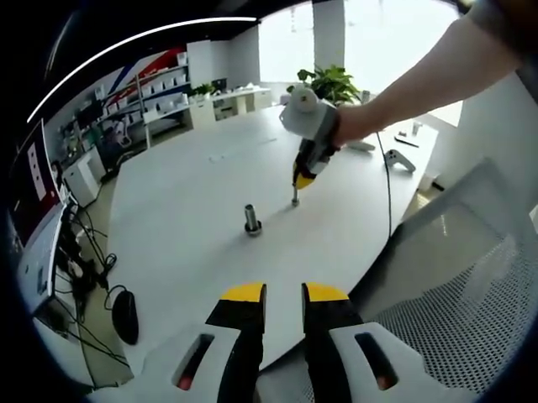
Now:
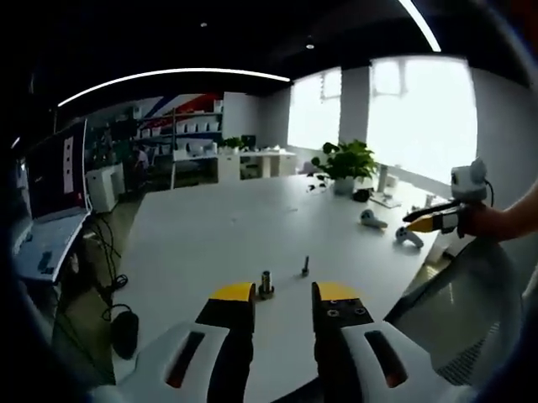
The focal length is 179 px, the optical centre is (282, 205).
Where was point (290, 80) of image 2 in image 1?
[256, 19]
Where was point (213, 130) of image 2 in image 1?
[181, 83]
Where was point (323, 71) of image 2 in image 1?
[292, 6]
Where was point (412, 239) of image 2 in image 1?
[403, 163]
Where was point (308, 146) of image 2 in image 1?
[283, 80]
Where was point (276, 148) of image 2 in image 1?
[250, 86]
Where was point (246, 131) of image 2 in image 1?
[216, 76]
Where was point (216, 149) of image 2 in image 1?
[187, 100]
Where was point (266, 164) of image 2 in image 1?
[240, 102]
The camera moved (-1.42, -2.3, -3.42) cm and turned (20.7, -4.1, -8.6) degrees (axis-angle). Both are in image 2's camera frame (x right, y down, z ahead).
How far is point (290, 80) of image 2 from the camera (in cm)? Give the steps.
In image 1: (256, 19)
Lens distortion: too large to triangulate
Depth by eye ≈ 382.7 cm
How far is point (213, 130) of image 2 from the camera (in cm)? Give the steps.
In image 1: (181, 83)
Lens distortion: too large to triangulate
Depth by eye ≈ 476.6 cm
